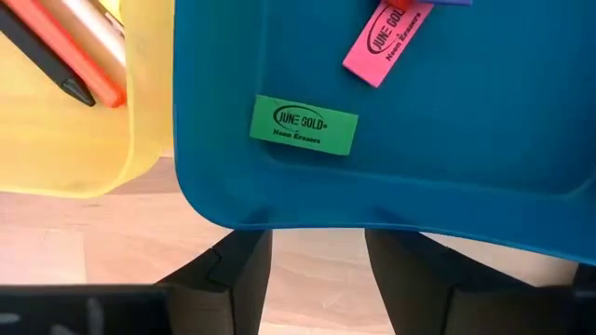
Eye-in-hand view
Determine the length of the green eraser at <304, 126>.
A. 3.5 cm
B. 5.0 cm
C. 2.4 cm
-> B. 5.0 cm
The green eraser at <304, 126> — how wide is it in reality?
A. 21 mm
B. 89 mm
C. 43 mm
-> A. 21 mm
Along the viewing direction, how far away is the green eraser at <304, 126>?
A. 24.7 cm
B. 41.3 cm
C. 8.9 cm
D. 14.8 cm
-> D. 14.8 cm
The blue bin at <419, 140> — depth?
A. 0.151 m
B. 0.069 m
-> A. 0.151 m
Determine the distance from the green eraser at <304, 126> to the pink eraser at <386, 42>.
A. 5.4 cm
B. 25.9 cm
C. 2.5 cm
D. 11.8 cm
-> A. 5.4 cm
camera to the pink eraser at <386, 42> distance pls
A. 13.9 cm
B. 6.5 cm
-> A. 13.9 cm
